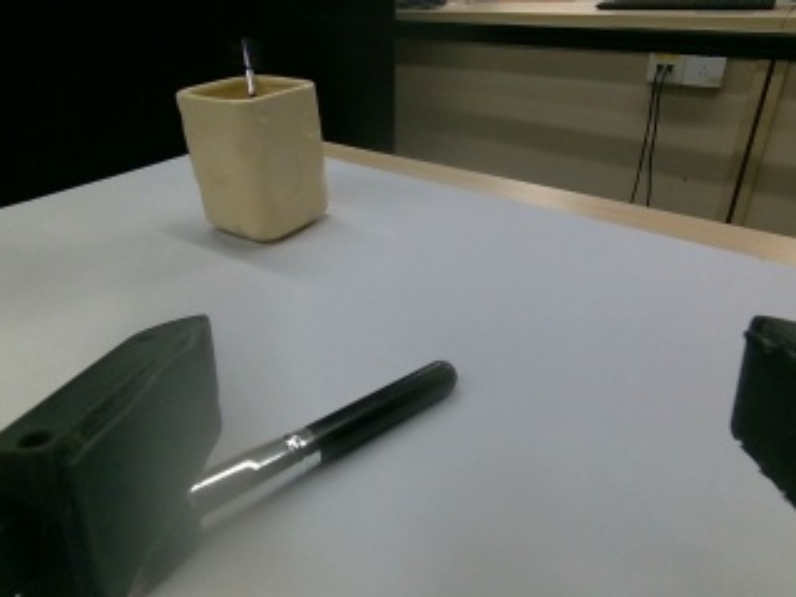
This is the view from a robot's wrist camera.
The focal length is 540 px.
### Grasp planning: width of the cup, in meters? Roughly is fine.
approximately 0.10 m

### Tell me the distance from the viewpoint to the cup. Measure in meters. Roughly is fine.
approximately 0.38 m

